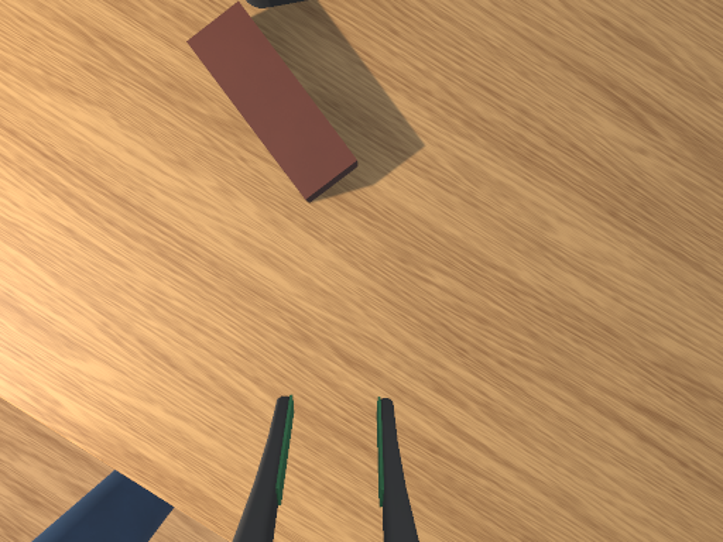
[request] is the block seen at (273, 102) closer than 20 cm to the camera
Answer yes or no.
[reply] No.
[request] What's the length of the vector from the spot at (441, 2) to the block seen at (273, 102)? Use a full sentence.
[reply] The distance of the spot at (441, 2) from the block seen at (273, 102) is about 12.0 cm.
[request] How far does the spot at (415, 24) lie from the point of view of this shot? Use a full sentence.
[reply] Seen from the camera, the spot at (415, 24) lies at a depth of 30.7 cm.
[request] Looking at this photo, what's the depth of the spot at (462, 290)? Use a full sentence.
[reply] Measured from the camera, the spot at (462, 290) is 31.3 cm away.
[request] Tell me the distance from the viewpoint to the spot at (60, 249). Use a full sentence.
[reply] The spot at (60, 249) lies at roughly 31.5 cm from the camera.
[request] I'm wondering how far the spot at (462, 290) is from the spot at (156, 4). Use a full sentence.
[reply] As the crow flies, the spot at (156, 4) to the spot at (462, 290) is 25.6 cm.
